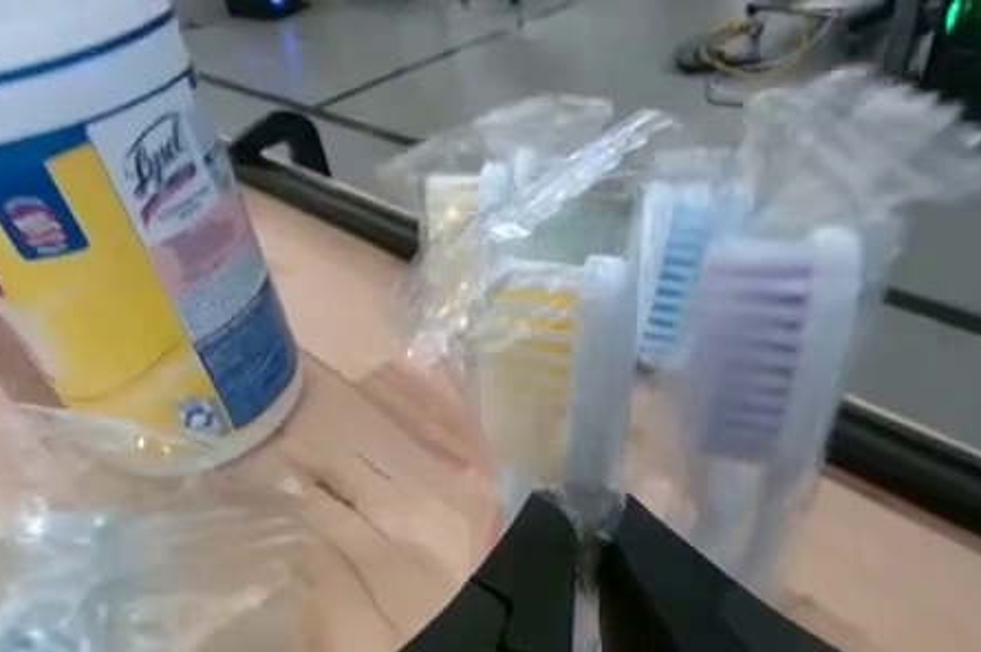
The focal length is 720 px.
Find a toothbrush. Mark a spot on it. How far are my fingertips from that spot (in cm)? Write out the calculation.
Where the fingertips would meet: pixel (583, 521), depth ≈ 10.9 cm
Toothbrush: pixel (781, 289), depth ≈ 7.8 cm
Ahead = object depth - fingertip depth = 7.8 - 10.9 = -3.1 cm
Right of the fingertips ≈ 1.9 cm
Down from the fingertips ≈ -3.0 cm
Distance = √(ahead² + right² + down²) = √((-3.1)² + 1.9² + (-3.0)²) = 4.7 cm
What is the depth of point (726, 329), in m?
0.084
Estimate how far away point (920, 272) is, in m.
1.889
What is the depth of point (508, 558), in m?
0.081
